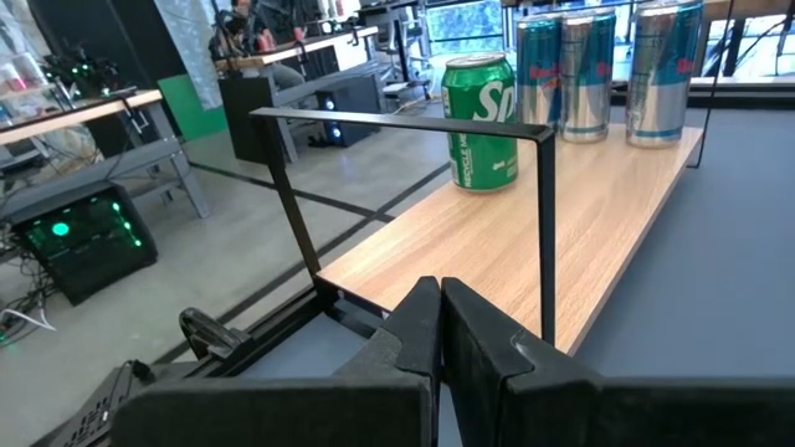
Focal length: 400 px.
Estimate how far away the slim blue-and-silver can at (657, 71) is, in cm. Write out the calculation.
Actual size ≈ 4.9 cm
Edges: (633, 69), (689, 75)
Size in the image = √((689 - 633)² + (75 - 69)²) = 56 px
Distance from the camera = focal length × actual size / size in the image = 400 × 4.9 / 56 = 35.0 cm
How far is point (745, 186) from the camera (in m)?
0.398
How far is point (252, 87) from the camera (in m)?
3.121
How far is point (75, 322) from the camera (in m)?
1.909
